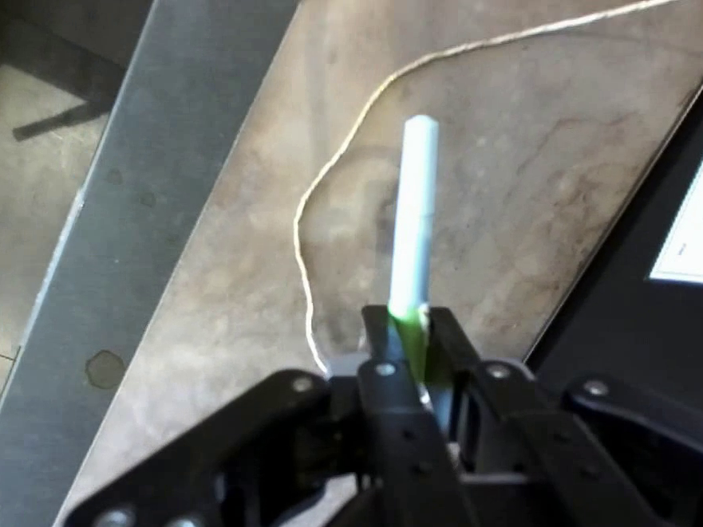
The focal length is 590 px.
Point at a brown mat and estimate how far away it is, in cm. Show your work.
Position in the image: (497, 240)
Endpoints: (234, 141), (536, 338)
Apparent size = √((536 - 234)² + (338 - 141)²) = 361 px
True size ≈ 16.3 cm
Depth = focal length · true size / apparent size = 590 · 16.3 / 361 = 26.6 cm
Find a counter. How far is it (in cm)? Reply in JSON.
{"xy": [176, 159], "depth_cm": 23.5}
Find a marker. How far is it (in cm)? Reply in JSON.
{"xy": [416, 207], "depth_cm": 16.0}
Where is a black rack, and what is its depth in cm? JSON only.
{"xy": [615, 342], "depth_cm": 22.8}
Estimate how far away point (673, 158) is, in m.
0.240
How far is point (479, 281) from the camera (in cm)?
26.2
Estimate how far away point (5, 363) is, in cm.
113.5
